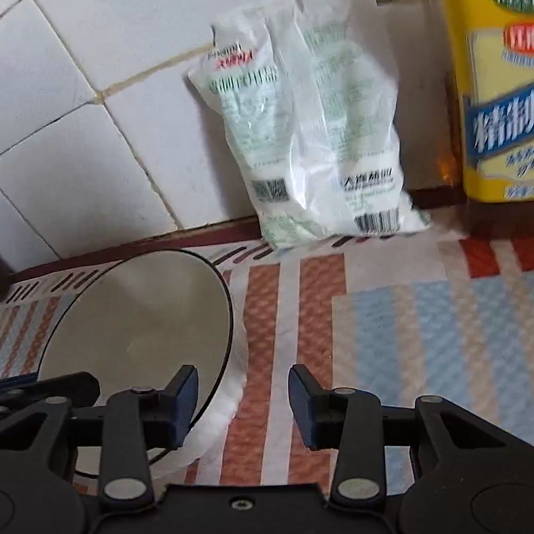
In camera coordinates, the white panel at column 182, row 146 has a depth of 0.268 m.
